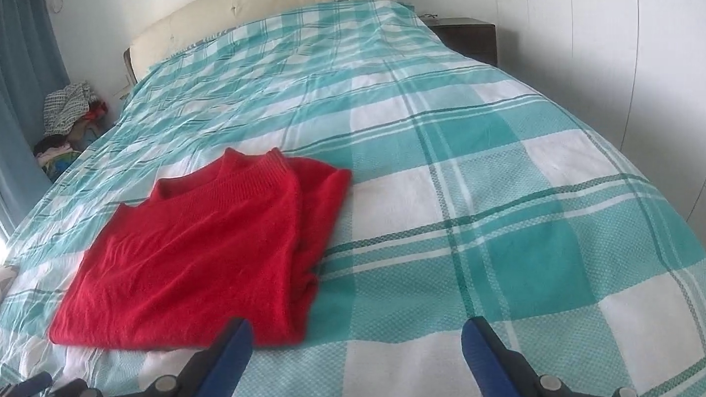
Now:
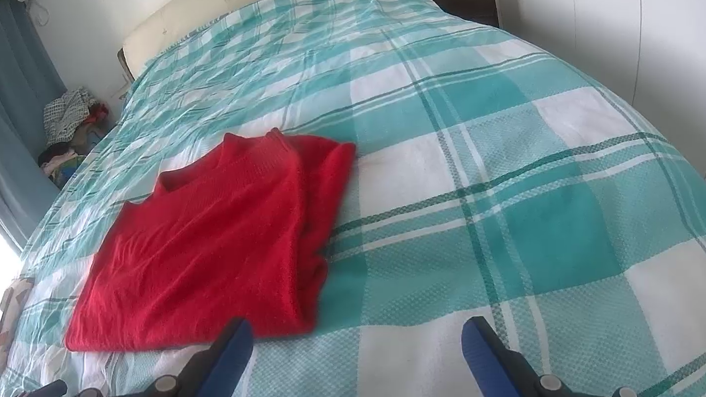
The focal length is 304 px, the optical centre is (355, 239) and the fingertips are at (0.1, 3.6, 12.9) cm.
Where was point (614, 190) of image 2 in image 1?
[593, 226]
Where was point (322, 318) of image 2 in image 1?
[311, 331]
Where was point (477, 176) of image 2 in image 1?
[464, 209]
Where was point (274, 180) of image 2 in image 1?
[271, 198]
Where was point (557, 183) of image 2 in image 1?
[539, 219]
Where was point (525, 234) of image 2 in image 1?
[506, 264]
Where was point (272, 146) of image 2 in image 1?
[271, 165]
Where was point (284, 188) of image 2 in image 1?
[281, 207]
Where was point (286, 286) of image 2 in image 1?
[278, 298]
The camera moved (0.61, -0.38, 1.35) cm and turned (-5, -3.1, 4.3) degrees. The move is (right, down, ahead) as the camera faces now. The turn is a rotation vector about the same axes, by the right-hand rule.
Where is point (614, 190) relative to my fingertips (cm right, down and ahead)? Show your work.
In image 1: (593, 226)
Lens distortion: too large to triangulate
Depth by eye: about 15.5 cm
Right of the camera: about 18.4 cm
Down from the camera: about -3.5 cm
From the fingertips = (right, down, depth) - fingertips = (18.4, -3.5, 15.5) - (0.1, 3.6, 12.9) = (18.3, -7.1, 2.6) cm
Would closing now pinch that exact spot? no
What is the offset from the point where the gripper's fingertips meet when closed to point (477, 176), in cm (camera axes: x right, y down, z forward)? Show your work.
In image 1: (464, 209)
Lens distortion: small
Without the rotation = (464, 209) rotated by (5, 3.1, -4.3) degrees = (481, 172)
Parallax in x = 481 - 477 = 4 px, too small to triangulate
Depth by eye: about 21.1 cm
Right of the camera: about 9.1 cm
Down from the camera: about -4.7 cm
From the fingertips = (right, down, depth) - fingertips = (9.1, -4.7, 21.1) - (0.1, 3.6, 12.9) = (9.0, -8.3, 8.2) cm
Would closing now pinch that exact spot? no
